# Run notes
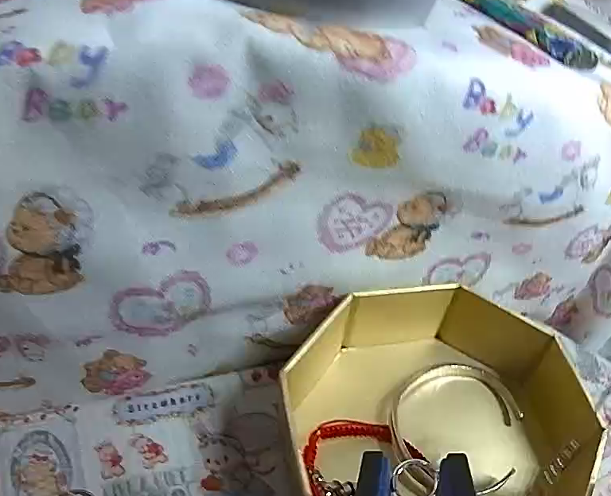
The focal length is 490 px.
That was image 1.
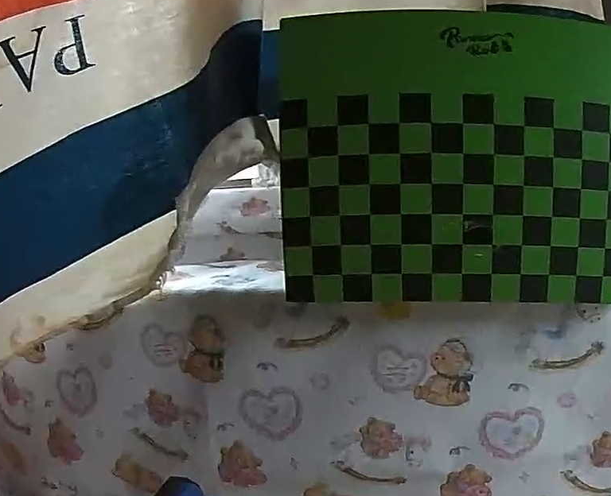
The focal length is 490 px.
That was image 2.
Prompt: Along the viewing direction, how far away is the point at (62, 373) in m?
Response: 0.283 meters

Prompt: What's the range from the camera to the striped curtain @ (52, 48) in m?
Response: 0.228 meters

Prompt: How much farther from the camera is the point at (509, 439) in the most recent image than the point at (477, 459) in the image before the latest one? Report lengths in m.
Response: 0.049 meters

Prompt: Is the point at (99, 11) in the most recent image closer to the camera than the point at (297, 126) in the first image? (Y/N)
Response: N

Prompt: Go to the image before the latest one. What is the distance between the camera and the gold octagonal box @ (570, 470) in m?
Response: 0.164 meters

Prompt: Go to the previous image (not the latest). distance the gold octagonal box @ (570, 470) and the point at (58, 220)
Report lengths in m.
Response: 0.209 meters

